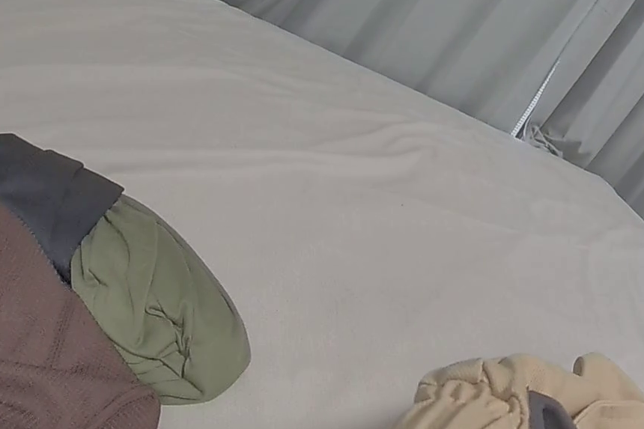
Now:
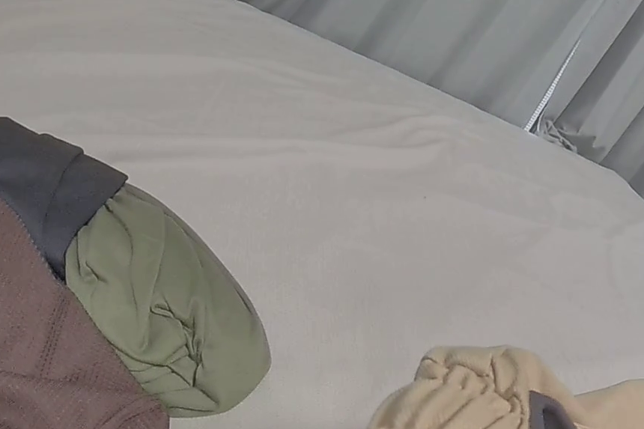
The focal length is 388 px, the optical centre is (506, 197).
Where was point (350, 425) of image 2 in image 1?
[323, 417]
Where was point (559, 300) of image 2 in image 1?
[530, 305]
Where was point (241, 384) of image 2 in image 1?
[224, 376]
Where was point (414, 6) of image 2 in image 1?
[403, 12]
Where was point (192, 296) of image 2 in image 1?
[182, 298]
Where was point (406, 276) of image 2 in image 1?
[380, 281]
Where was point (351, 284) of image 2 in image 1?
[328, 288]
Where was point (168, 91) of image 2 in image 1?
[160, 102]
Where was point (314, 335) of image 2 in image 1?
[292, 335]
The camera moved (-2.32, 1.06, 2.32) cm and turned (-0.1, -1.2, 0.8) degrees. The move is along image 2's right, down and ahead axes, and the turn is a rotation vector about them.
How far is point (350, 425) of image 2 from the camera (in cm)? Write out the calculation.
Match in image 1: (323, 417)
Lens distortion: too large to triangulate
Depth by eye ≈ 20.1 cm
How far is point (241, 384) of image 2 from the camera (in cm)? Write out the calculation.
Match in image 1: (224, 376)
Lens distortion: too large to triangulate
Depth by eye ≈ 17.0 cm
